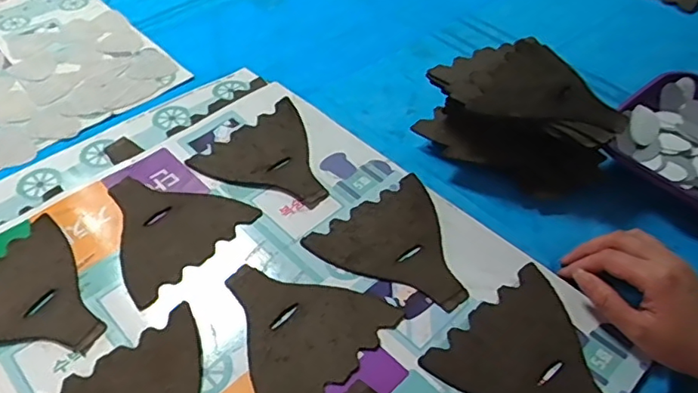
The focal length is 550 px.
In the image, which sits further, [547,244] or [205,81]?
[205,81]

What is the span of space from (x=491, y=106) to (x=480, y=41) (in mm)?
275

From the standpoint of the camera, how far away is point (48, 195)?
526 millimetres

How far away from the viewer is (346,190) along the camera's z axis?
0.538 metres

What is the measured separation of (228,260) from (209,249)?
0.023 m

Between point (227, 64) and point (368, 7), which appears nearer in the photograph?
point (227, 64)

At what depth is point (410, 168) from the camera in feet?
1.840

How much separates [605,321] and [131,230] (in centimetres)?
41.3

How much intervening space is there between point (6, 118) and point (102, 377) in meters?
0.355

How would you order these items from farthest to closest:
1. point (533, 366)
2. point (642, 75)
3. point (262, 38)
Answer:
point (262, 38), point (642, 75), point (533, 366)

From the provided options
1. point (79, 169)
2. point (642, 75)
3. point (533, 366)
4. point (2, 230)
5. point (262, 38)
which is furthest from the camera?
point (262, 38)

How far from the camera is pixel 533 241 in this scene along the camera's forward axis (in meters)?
0.508

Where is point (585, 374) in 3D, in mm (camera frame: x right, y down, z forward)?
(177, 133, 412)

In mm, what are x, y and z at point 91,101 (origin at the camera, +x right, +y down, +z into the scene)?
(-291, -107, 622)

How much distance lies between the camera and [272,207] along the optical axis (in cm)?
51.8

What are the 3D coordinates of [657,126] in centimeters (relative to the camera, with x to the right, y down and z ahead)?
(33.1, -7.5, 59.0)

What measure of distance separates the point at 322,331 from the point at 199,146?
25.0 centimetres

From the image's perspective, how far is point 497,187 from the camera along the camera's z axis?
0.543m

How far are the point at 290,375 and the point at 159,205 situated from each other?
21.1 centimetres

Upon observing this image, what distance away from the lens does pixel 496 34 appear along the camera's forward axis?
0.757 m

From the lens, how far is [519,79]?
0.538m

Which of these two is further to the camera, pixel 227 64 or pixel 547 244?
pixel 227 64

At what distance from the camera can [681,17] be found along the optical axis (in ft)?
2.523
